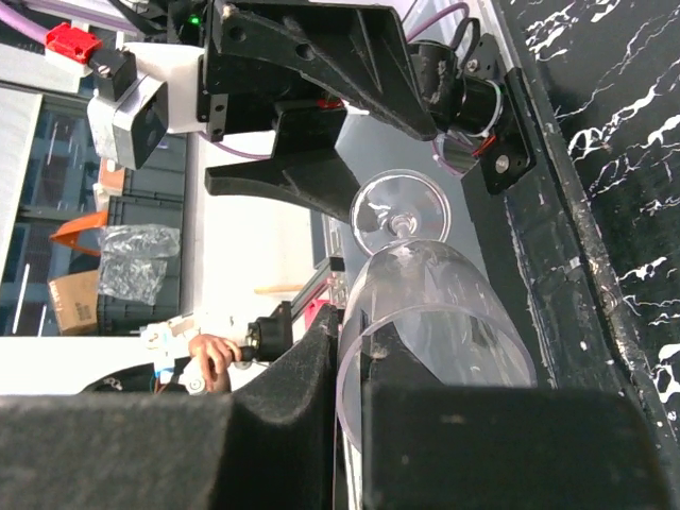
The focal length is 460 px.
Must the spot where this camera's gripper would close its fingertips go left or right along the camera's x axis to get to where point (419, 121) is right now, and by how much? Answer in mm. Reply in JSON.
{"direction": "right", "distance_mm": 37}

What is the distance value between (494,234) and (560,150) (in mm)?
117

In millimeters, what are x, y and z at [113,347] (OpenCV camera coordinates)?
(-987, 408, 2095)

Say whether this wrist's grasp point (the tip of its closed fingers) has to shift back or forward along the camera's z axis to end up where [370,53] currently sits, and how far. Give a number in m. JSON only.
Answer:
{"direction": "forward", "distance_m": 0.098}

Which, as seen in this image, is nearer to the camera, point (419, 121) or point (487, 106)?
point (419, 121)

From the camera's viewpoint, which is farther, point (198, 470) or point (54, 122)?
point (54, 122)

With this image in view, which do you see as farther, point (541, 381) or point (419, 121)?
point (541, 381)

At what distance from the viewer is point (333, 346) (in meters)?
0.11

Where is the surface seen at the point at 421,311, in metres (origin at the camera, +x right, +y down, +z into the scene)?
(0.020, 0.014, 0.114)

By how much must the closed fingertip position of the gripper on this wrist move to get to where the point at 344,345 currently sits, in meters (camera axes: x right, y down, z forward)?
(-0.004, 0.003, -0.037)

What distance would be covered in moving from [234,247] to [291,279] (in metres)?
0.34

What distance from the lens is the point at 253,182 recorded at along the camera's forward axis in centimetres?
31.9

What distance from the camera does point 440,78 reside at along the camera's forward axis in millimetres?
454

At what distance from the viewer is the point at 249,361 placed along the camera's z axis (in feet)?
3.51

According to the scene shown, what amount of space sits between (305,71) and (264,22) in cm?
2.9

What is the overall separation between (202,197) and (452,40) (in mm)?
2046

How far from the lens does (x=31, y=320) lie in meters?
2.34

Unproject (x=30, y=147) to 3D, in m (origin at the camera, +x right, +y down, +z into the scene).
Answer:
(-1.686, -0.589, 2.659)

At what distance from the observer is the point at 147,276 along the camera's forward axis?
2171 millimetres

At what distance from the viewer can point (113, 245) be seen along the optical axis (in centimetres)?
217.7

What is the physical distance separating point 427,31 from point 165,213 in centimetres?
195.8

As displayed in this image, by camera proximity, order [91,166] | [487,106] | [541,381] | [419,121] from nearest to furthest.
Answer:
[419,121], [541,381], [487,106], [91,166]

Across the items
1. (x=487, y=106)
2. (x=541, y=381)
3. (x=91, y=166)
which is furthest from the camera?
(x=91, y=166)

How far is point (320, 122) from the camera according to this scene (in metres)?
0.33

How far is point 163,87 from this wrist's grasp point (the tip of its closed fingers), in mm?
192

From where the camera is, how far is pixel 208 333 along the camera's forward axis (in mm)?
1087

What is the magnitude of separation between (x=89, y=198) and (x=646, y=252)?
2870 mm
